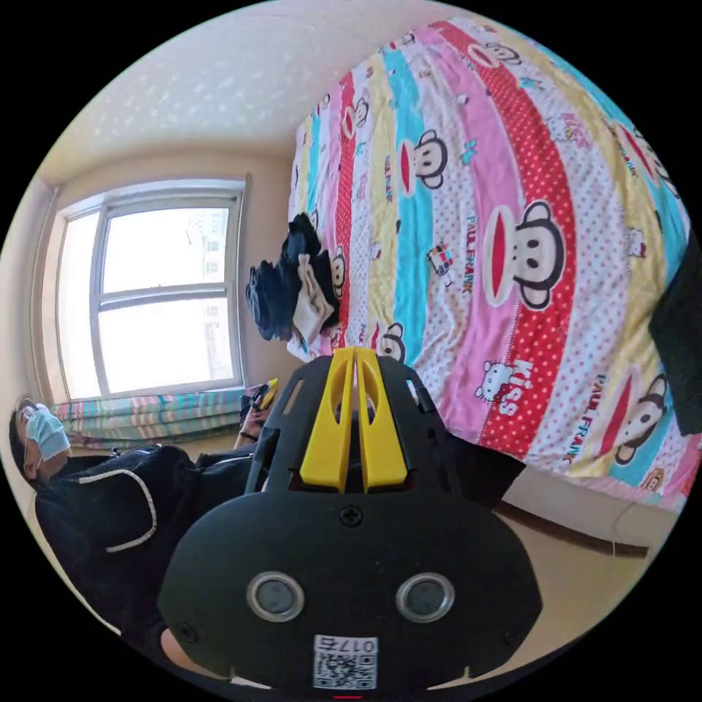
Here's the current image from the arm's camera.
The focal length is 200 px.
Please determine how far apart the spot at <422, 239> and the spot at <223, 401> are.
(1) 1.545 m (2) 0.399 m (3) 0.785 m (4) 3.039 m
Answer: 1
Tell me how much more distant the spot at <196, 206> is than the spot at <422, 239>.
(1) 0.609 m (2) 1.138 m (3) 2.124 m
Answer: 1
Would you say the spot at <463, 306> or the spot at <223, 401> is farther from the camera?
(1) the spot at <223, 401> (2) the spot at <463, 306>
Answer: 1
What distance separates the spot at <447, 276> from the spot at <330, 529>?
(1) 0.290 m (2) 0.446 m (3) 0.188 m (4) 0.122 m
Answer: 2
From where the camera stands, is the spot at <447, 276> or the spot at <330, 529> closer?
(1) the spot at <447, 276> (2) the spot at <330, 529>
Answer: 2
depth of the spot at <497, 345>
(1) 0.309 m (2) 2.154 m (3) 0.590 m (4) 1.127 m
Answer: 1
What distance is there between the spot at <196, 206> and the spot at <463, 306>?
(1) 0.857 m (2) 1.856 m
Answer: 2
